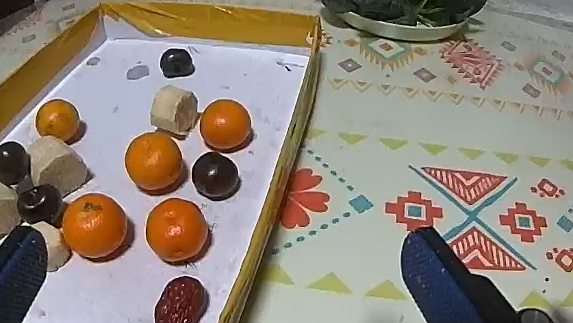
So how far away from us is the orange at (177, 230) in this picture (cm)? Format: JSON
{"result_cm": 20.6}

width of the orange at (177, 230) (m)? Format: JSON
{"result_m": 0.031}

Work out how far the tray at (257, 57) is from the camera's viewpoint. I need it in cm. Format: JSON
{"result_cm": 38.5}

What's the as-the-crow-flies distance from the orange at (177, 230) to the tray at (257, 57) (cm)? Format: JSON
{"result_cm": 21.5}

